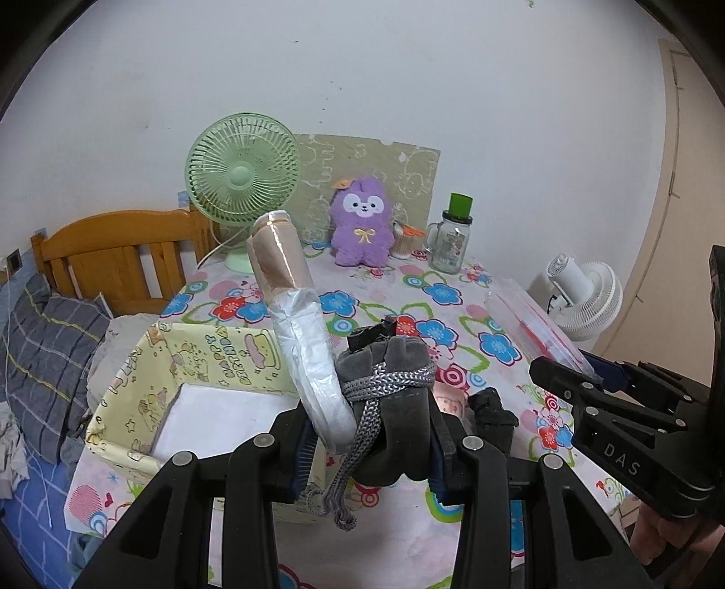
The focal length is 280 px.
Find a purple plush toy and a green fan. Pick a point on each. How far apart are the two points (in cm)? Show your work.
Purple plush toy: pixel (360, 224), depth ~ 58.2 cm
Green fan: pixel (242, 181), depth ~ 39.8 cm
Offset across the image ~ 19.8 cm
Depth offset = 58.2 - 39.8 = 18.4 cm
Distance = sqrt(offset across the image**2 + depth offset**2) = sqrt(19.8**2 + 18.4**2) = 27.0 cm
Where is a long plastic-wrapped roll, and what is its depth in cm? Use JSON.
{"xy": [299, 331], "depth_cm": 9.4}
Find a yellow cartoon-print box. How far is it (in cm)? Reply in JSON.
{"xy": [136, 403], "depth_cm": 18.9}
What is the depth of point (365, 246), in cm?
58.9
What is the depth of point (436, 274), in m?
0.631
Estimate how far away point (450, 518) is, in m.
0.206
